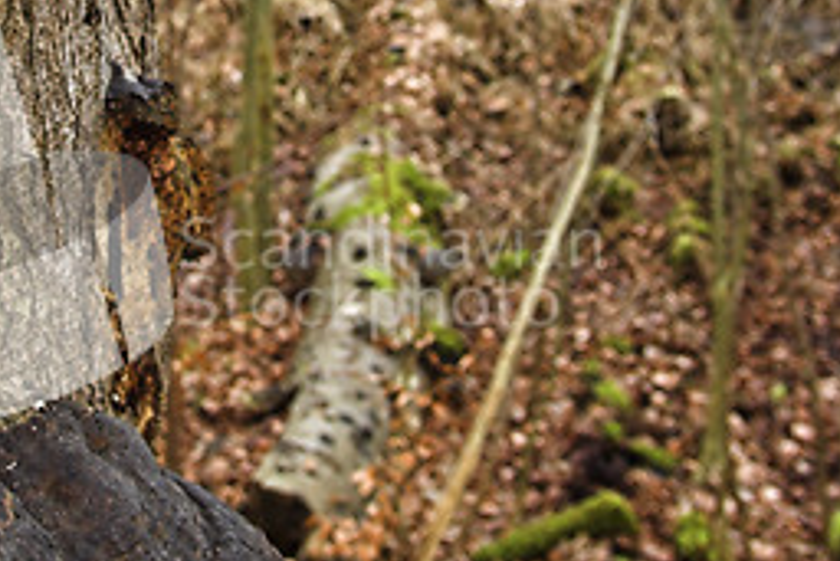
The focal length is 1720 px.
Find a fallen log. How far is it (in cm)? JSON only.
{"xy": [352, 336], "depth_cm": 421.1}
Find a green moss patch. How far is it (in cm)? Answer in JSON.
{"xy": [559, 529], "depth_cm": 386.5}
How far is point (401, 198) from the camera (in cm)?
452.3
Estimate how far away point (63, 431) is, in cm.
140.0
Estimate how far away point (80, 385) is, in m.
1.444
